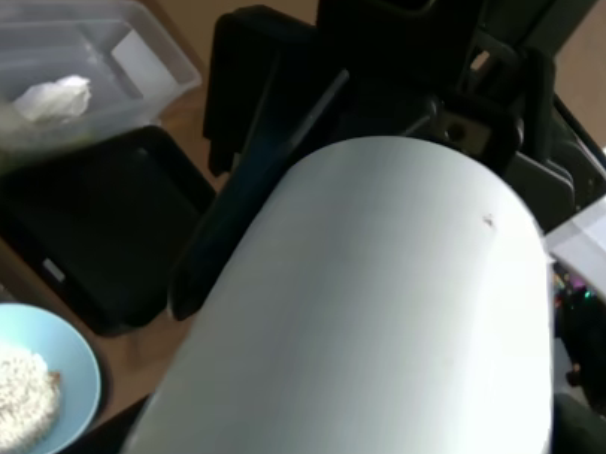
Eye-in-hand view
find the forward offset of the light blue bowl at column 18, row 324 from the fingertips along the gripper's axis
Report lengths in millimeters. About 243 mm, forward only.
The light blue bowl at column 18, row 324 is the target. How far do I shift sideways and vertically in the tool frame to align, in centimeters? To center the light blue bowl at column 18, row 324 on the tool axis, the gripper moves 27.3 cm left and 15.3 cm down.
